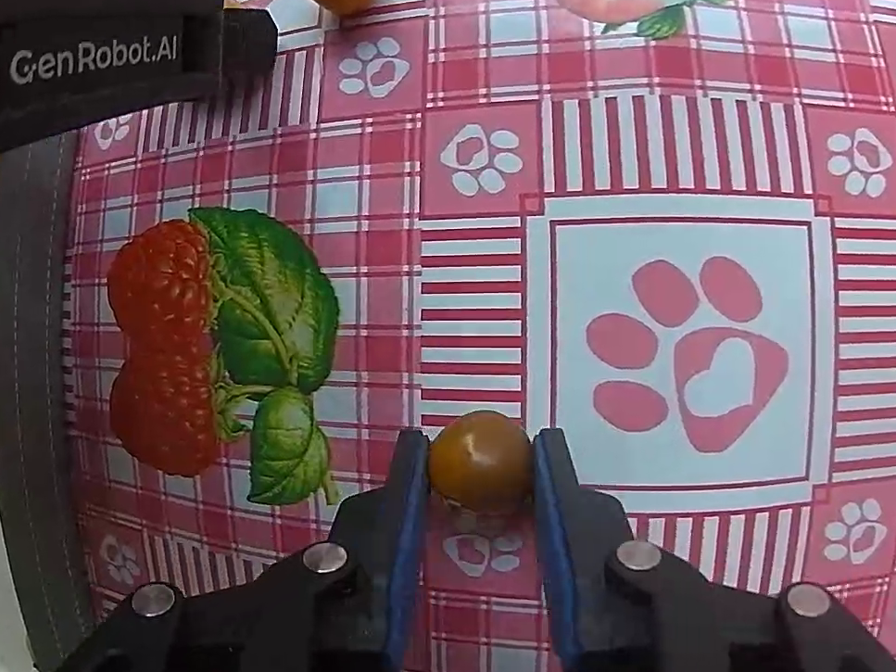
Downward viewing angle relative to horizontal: 76 degrees
